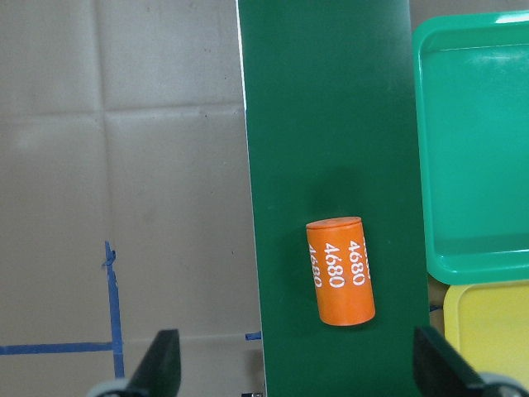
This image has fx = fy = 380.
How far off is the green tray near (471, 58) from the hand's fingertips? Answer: 0.372 m
